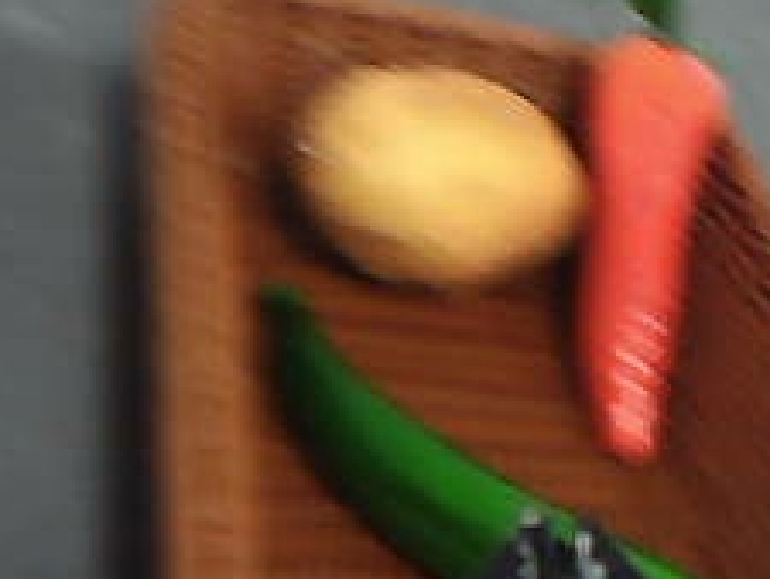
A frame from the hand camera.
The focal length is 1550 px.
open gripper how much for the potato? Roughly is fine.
Something like 6 centimeters.
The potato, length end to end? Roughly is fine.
9 centimeters, roughly.
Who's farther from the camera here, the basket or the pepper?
The pepper sits farther back.
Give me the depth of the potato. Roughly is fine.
I'd estimate 43 centimeters.
